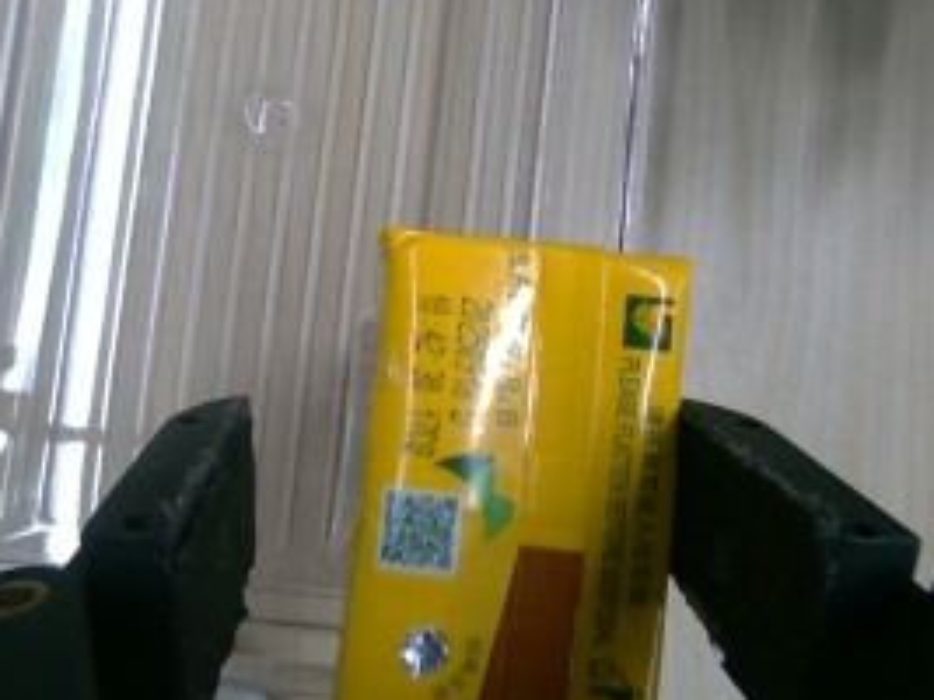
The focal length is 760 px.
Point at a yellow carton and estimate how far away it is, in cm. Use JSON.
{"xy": [512, 537], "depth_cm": 9.5}
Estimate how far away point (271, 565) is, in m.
0.21
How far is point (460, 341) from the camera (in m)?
0.10
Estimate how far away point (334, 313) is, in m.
0.21
